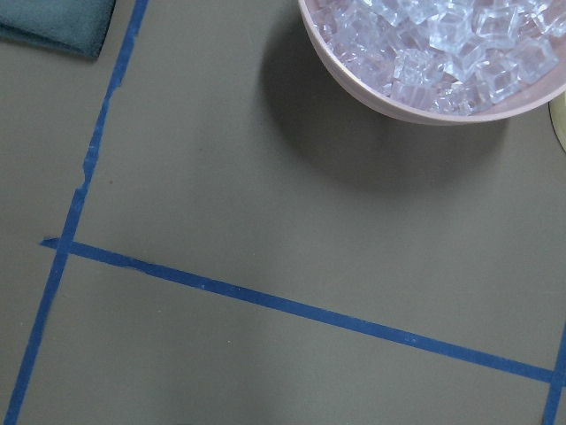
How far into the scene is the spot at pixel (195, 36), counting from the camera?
The depth is 0.331 meters.
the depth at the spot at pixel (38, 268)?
It's roughly 0.318 meters from the lens.
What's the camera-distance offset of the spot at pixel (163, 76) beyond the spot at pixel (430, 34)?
Around 0.050 meters, I think.
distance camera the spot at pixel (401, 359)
Close to 0.320 meters.
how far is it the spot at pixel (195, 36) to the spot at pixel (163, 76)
About 0.042 meters apart.
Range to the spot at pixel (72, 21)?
The spot at pixel (72, 21) sits about 0.315 meters away.
